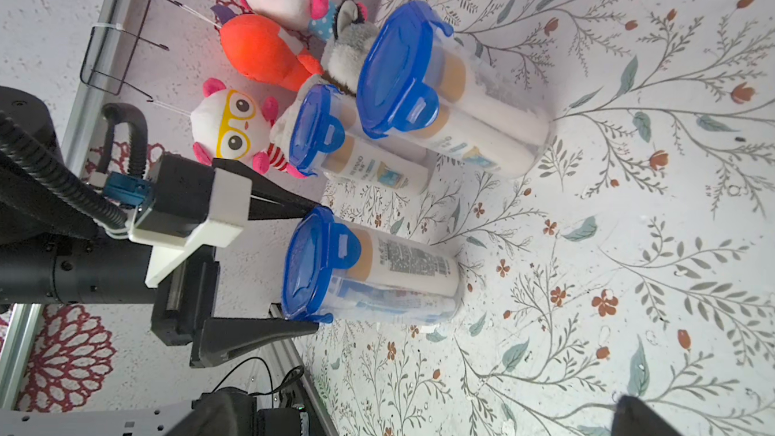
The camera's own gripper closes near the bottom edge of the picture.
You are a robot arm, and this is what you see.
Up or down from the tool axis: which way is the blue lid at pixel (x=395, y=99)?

up

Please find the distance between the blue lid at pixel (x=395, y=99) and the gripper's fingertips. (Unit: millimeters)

189

